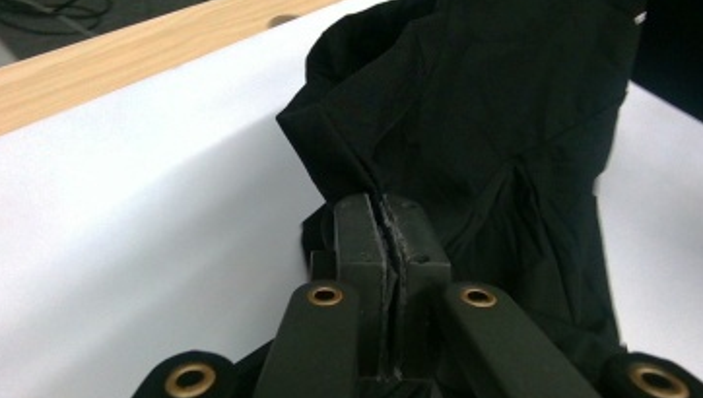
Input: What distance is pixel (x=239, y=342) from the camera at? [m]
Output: 0.238 m
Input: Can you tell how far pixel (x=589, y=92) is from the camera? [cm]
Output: 23.4 cm
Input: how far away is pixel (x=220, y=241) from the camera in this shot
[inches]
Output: 10.7 in
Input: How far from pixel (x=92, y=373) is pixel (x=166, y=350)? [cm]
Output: 3.7 cm
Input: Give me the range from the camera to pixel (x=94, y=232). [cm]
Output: 25.7 cm
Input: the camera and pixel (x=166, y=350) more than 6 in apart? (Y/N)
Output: Y
